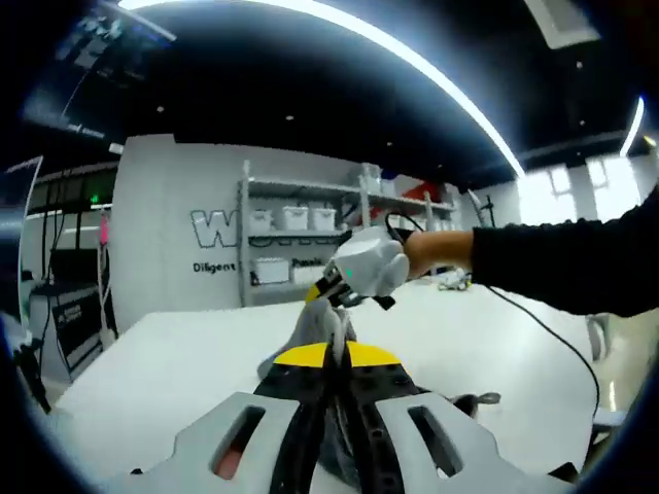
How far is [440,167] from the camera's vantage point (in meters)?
4.089

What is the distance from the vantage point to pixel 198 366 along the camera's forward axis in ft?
1.146

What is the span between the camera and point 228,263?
95.58 inches

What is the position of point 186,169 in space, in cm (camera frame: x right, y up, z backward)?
(-184.0, 97.2, -216.9)

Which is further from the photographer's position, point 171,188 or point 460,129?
point 460,129

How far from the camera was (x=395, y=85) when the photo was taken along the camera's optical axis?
1.995 m

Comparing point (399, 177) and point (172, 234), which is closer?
point (172, 234)

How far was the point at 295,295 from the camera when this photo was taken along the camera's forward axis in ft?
9.216

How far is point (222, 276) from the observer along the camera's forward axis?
2.378 metres

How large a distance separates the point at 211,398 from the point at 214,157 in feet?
9.567

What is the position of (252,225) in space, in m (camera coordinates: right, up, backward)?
(-0.847, 0.219, -2.181)

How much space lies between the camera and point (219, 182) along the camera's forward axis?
243.5cm

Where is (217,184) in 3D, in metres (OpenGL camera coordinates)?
(-1.466, 0.786, -2.418)

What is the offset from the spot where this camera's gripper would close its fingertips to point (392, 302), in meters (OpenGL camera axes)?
(0.088, -0.029, -0.176)

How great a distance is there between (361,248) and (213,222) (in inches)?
102.90

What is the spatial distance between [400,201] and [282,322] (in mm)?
3022

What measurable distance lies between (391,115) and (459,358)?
9.975 ft

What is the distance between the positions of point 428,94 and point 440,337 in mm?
2865

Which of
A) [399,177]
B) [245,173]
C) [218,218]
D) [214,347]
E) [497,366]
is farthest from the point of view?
[399,177]

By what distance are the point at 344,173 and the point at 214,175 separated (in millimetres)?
2069

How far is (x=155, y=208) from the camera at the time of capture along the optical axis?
1893 millimetres

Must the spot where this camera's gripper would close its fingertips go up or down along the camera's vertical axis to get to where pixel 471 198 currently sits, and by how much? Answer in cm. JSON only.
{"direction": "up", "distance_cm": 51.6}

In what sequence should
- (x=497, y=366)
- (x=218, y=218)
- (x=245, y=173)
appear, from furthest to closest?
1. (x=218, y=218)
2. (x=245, y=173)
3. (x=497, y=366)

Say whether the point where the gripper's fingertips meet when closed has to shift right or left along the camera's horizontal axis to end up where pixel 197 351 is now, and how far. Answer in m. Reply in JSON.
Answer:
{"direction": "left", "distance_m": 0.340}

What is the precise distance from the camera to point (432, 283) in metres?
1.372

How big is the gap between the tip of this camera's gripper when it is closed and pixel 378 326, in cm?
56.9

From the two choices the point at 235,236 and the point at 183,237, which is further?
the point at 235,236
